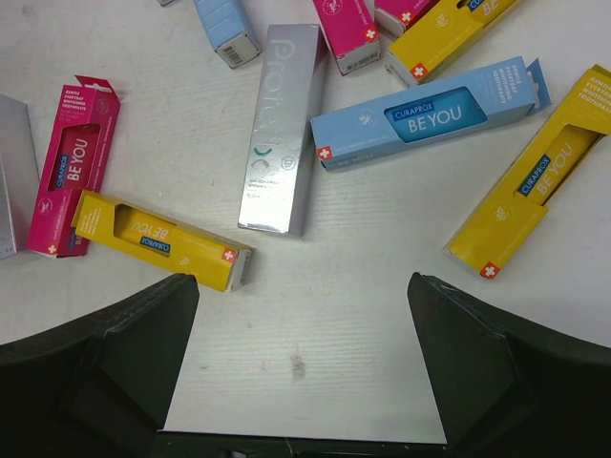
To find the light blue carton at column 493, row 95 in a copy of this photo rotated 180 degrees, should you look on the right or left?
Answer: Left.
Of the right or left border of the picture, which does the light blue carton at column 493, row 95 sit nearer to?
Answer: Right.
